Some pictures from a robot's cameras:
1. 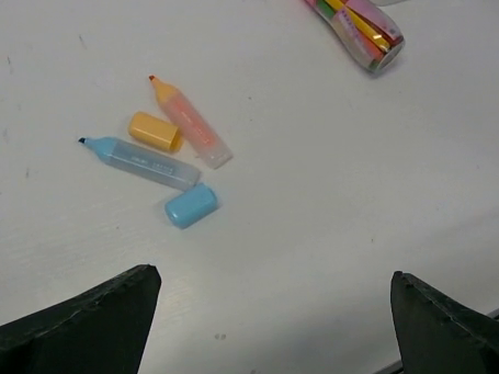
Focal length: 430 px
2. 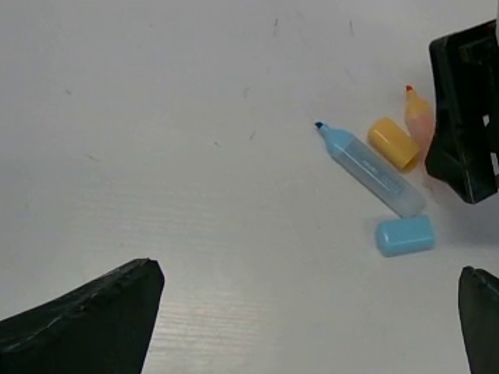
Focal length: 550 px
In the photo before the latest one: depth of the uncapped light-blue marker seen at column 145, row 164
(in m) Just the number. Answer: 0.365
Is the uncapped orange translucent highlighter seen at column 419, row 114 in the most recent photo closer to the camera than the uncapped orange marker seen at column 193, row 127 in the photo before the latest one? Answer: No
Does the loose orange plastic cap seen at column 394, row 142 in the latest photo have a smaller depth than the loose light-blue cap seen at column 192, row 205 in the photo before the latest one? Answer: No
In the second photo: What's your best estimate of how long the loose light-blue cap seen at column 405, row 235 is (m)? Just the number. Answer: 0.044
